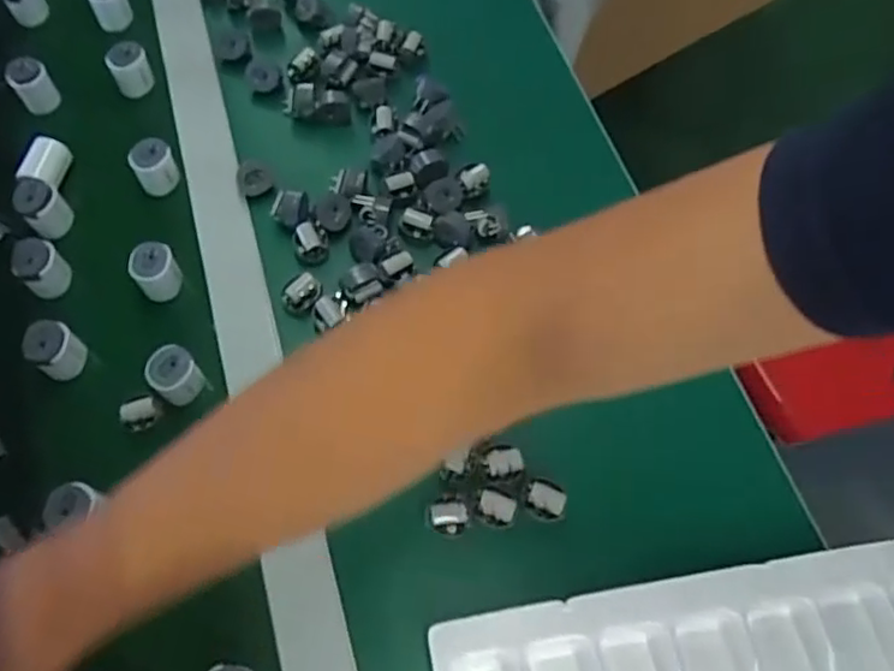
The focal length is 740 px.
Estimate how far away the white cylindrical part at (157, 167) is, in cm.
58.6
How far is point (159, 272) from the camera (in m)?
0.530
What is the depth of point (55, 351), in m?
0.499
